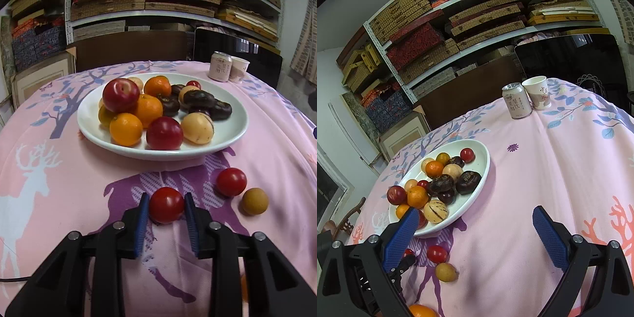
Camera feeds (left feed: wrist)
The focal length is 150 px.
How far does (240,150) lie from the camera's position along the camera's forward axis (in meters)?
0.185

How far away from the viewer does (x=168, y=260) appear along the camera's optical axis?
0.330 feet

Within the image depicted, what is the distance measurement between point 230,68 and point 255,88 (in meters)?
0.107

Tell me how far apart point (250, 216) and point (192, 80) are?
253 mm

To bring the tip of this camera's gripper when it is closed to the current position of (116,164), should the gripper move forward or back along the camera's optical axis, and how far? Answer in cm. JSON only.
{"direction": "forward", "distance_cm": 3.6}

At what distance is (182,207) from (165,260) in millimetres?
48

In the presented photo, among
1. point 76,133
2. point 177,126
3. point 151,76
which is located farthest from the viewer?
point 151,76

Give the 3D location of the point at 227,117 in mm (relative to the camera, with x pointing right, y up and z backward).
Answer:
(105, 64, -207)

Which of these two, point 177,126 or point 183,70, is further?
point 183,70

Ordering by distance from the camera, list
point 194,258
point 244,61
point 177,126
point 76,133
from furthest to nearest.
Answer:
1. point 244,61
2. point 76,133
3. point 177,126
4. point 194,258

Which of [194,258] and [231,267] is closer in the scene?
[231,267]

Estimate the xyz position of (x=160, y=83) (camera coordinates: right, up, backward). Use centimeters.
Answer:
(0.1, 12.1, -21.9)

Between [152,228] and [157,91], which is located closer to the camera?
[152,228]

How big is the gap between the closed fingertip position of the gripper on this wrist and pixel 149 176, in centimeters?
3.6

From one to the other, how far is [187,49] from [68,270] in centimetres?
125.5

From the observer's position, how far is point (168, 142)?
0.144 meters

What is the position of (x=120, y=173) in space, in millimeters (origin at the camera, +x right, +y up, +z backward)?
(-42, -16, -158)

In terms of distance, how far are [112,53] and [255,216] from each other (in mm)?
1153

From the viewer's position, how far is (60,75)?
791mm

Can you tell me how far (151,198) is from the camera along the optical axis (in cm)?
11.8

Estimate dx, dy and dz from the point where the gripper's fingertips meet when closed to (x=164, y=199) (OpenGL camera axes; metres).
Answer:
(-0.002, 0.006, 0.017)

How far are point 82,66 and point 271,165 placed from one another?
3.871 feet

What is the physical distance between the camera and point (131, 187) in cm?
14.7

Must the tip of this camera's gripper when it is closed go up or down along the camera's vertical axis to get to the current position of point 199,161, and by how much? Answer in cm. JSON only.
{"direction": "up", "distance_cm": 3.4}

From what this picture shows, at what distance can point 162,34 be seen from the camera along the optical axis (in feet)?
2.641

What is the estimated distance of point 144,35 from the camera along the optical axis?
0.793 meters

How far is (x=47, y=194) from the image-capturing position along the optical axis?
5.25 inches
